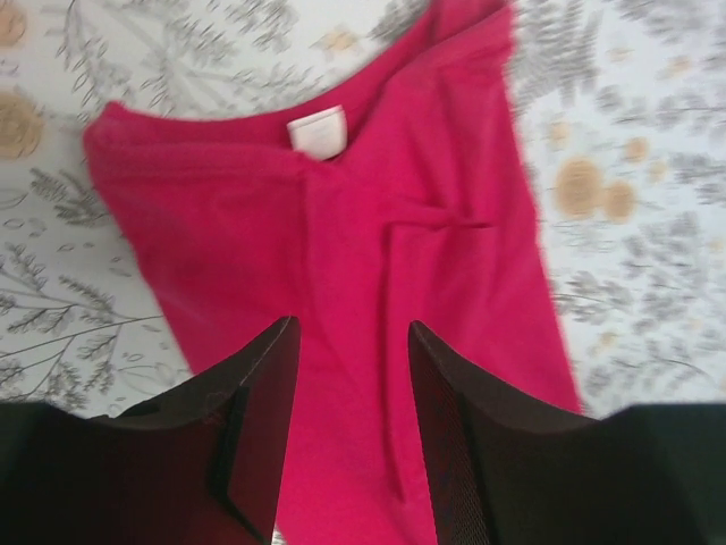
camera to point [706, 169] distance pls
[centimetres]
Around 34 centimetres.
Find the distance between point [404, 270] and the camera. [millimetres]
The depth is 248 millimetres.
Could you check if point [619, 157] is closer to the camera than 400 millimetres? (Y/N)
Y.
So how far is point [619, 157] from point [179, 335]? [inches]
It's about 12 inches.
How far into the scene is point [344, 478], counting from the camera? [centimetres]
Point [344, 478] sits about 26 centimetres away.
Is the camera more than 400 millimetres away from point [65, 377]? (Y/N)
N.
